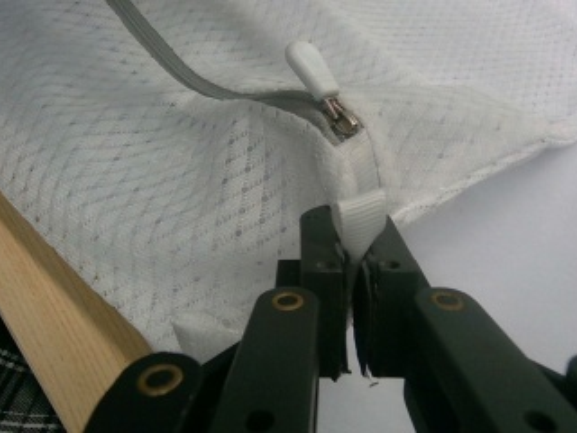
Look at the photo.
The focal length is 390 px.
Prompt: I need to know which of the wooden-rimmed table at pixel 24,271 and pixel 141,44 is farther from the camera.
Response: pixel 141,44

